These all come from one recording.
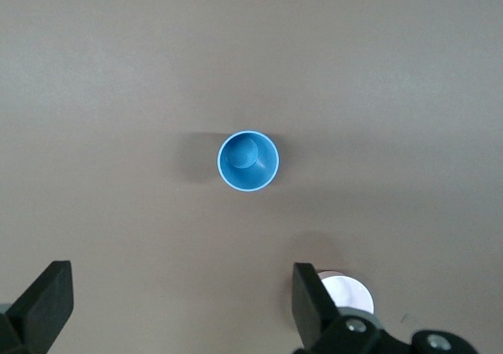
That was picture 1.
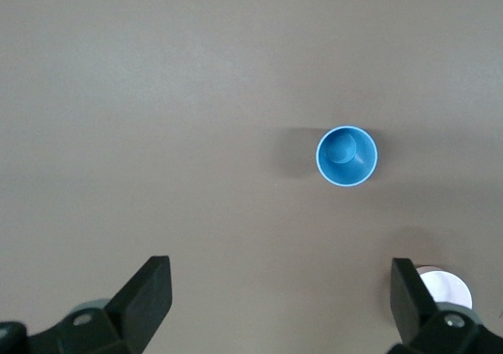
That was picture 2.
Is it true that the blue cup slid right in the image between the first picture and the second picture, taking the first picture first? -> yes
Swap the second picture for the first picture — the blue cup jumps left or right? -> left
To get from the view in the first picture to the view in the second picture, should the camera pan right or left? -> left
